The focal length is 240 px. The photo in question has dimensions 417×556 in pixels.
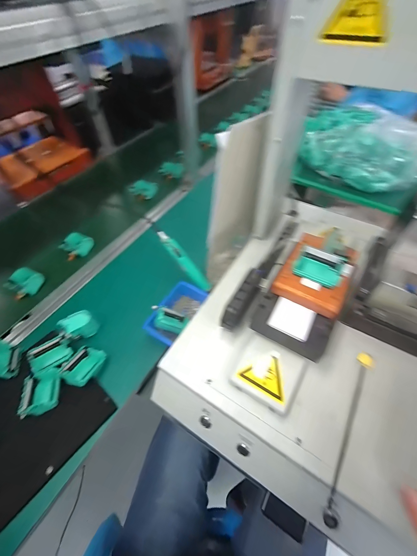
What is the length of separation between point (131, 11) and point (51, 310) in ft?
2.247

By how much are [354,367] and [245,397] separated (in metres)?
0.186

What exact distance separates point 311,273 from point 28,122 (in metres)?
1.121

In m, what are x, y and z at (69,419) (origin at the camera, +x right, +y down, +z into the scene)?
(-0.261, 0.265, 0.459)

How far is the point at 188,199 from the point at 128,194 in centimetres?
29.3

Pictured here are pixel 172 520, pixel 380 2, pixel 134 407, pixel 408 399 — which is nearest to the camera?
pixel 380 2

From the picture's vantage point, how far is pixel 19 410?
44.4 cm

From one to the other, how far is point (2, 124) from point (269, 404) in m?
1.172

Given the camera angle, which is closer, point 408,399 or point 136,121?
point 408,399

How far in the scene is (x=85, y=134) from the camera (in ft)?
3.357

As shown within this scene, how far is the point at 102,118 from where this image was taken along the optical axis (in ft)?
3.357

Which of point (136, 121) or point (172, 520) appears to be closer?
point (172, 520)

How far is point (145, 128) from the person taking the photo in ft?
4.006

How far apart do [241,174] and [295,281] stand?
235mm

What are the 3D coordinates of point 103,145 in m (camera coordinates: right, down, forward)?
(-0.467, -0.589, 1.085)

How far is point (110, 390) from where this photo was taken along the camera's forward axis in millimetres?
592

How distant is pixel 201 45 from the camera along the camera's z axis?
153.6cm

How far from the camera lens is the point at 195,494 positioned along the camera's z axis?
487mm

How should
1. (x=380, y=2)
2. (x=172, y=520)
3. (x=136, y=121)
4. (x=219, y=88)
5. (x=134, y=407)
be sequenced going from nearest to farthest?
(x=380, y=2)
(x=172, y=520)
(x=134, y=407)
(x=136, y=121)
(x=219, y=88)

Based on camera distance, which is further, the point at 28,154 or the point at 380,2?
the point at 28,154

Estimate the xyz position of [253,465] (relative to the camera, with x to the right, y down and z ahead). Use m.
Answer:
(0.079, 0.325, 0.424)

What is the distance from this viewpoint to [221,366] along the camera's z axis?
0.408 meters

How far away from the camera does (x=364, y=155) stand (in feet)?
2.827
